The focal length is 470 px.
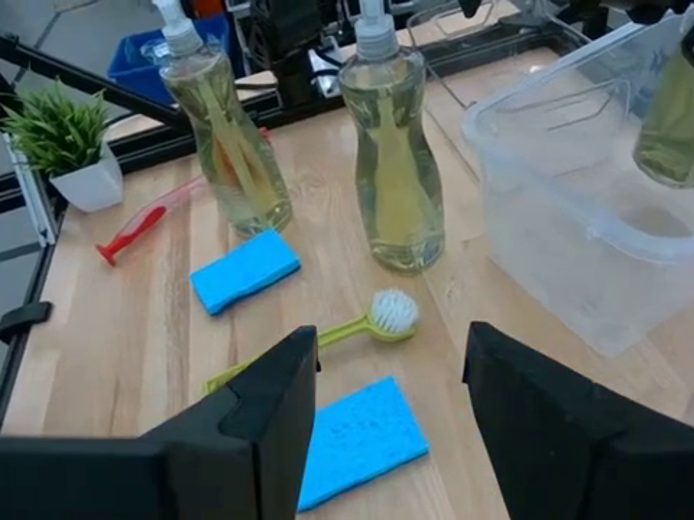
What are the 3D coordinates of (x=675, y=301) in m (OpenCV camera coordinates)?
(0.241, 0.030, 0.341)

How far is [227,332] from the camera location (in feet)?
1.47

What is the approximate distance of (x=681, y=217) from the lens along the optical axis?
0.42m

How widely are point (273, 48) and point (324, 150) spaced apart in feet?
0.45

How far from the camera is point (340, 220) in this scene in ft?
1.70

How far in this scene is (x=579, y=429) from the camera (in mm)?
62

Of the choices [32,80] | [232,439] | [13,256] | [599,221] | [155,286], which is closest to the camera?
[232,439]

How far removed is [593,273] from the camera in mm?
309

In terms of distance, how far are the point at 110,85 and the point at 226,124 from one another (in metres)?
0.25

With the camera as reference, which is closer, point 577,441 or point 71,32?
point 577,441

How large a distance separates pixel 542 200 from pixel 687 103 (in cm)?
10.1

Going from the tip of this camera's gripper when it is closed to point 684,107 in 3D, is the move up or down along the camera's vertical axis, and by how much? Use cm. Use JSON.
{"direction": "up", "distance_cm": 11.1}

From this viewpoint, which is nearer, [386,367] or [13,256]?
[386,367]

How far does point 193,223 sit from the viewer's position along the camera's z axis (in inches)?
22.40

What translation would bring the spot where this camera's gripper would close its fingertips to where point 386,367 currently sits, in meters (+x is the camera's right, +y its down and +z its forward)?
(0.024, 0.071, 0.281)

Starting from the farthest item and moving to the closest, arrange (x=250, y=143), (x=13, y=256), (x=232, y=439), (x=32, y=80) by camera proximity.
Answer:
(x=13, y=256) → (x=32, y=80) → (x=250, y=143) → (x=232, y=439)

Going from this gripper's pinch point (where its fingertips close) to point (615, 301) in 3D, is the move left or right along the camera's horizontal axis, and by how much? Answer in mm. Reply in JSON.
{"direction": "right", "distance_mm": 167}

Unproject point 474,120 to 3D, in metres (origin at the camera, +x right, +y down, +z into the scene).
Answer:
(0.095, -0.103, 0.346)

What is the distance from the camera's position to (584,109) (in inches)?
15.84

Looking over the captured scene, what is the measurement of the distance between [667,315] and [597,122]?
180 mm

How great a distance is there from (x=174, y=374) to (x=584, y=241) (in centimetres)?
35.7

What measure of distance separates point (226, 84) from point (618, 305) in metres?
0.36

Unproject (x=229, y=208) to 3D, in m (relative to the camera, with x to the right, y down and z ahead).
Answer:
(-0.128, -0.056, 0.507)

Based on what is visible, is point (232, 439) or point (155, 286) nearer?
point (232, 439)

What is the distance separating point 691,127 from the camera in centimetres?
28.4

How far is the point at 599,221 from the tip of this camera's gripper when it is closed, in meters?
0.20

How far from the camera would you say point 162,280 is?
0.51 metres
